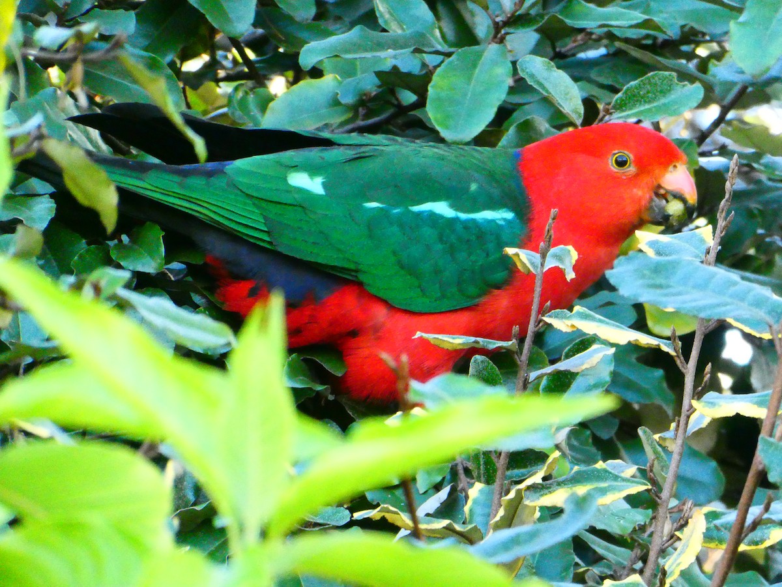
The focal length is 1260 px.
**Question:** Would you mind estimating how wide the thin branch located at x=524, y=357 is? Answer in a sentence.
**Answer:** The span of the thin branch located at x=524, y=357 from edge to edge is 0.5 centimetres.

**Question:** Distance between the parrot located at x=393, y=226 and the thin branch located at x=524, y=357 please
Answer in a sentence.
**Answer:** The Euclidean distance from the parrot located at x=393, y=226 to the thin branch located at x=524, y=357 measures 18.6 centimetres.

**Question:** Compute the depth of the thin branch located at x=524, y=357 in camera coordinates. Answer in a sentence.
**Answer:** The distance between the camera and the thin branch located at x=524, y=357 comes out to 46.9 centimetres.

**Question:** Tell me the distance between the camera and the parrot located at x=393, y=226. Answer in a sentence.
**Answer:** Seen from the camera, the parrot located at x=393, y=226 lies at a depth of 64.0 centimetres.

